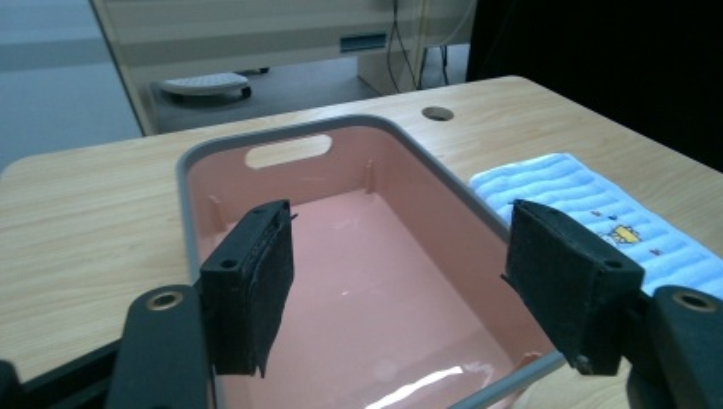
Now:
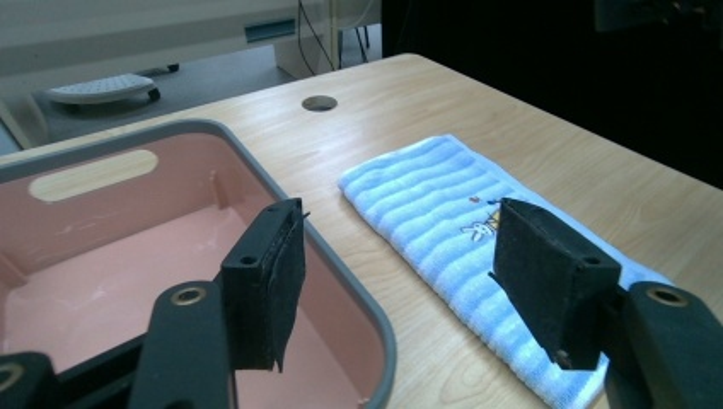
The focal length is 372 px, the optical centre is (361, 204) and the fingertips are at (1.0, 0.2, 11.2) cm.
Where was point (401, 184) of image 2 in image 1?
[526, 192]
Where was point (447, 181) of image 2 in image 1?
[569, 194]
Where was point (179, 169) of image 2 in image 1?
[345, 155]
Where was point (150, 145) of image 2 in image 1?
[330, 132]
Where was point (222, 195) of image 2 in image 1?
[372, 181]
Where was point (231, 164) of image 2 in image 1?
[392, 155]
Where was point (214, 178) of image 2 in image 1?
[370, 166]
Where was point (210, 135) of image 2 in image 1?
[379, 129]
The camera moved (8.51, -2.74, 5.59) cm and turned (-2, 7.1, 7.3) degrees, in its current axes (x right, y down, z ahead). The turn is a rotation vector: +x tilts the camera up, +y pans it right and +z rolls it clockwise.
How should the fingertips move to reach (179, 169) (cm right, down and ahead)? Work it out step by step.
In image 1: (345, 155)
Lens distortion: small
Corrected for the turn = (345, 155) rotated by (2, -7.1, -7.3) degrees = (291, 146)
Disparity in x = 291 - 179 = 112 px
Pixels from centre = 291 - 361 = -70 px
Depth = (focal length · move right - pixels from centre · move ahead) / disparity = (372 · 8.51 - (-70) · 5.59) / 112 = (3165.72 - (-391.3)) / 112 = 3557.02 / 112 = 31.8 cm
Right of the camera = (x - centre x) · depth / focal length = (179 - 361) · 31.8 / 372 = -15.6 cm
Down from the camera = (y - centre y) · depth / focal length = (169 - 204) · 31.8 / 372 = -3.0 cm
From the fingertips = (right, down, depth) - fingertips = (-15.6, -3.0, 31.8) - (1.0, 0.2, 11.2) = (-16.6, -3.2, 20.6) cm
Is that point where the fingertips would close? no
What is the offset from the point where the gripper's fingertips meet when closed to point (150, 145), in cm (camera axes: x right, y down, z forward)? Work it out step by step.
In image 1: (330, 132)
Lens distortion: small
Corrected for the turn = (330, 132) rotated by (2, -7.1, -7.3) degrees = (272, 125)
Disparity in x = 272 - 150 = 122 px
Pixels from centre = 272 - 361 = -89 px
Depth = (focal length · move right - pixels from centre · move ahead) / disparity = (372 · 8.51 - (-89) · 5.59) / 122 = (3165.72 - (-497.51)) / 122 = 3663.23 / 122 = 30.0 cm
Right of the camera ≈ -17.2 cm
Down from the camera ≈ -4.8 cm
From the fingertips = (right, down, depth) - fingertips = (-17.2, -4.8, 30.0) - (1.0, 0.2, 11.2) = (-18.2, -5.0, 18.8) cm
Is that point where the fingertips would close? no
